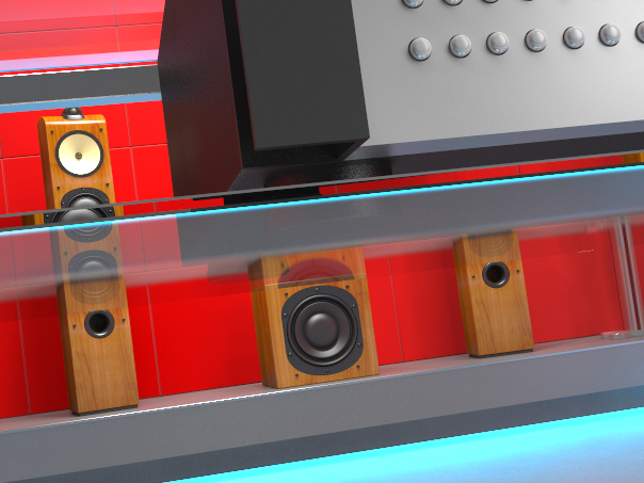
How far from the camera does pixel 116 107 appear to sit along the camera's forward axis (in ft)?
12.4

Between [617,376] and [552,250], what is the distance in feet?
8.66

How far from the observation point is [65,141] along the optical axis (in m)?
3.17

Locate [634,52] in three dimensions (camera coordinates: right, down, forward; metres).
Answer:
(0.11, -0.07, 0.35)

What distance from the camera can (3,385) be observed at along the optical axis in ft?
11.7

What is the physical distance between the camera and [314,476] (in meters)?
2.81

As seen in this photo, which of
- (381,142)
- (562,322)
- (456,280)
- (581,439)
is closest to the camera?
(381,142)

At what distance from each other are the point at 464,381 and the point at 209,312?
113cm

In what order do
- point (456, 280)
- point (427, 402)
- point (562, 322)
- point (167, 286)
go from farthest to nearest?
point (562, 322)
point (456, 280)
point (427, 402)
point (167, 286)

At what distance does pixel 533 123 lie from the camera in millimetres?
335

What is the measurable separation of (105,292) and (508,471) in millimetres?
2087

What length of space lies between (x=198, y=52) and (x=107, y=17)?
1.02ft

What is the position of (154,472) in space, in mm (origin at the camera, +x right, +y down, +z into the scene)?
(-552, 761, 3072)

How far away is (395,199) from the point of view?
308 mm

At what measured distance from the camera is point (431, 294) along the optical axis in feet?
13.0

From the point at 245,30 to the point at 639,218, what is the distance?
32cm

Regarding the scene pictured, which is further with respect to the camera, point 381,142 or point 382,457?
point 382,457

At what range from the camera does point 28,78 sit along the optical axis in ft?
2.54

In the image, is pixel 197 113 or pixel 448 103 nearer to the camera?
pixel 448 103

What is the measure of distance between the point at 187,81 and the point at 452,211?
18 cm

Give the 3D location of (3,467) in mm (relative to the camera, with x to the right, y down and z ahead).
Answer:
(-954, 678, 2787)

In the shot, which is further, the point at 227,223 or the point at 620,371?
the point at 620,371

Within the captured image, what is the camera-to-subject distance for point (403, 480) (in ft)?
8.35
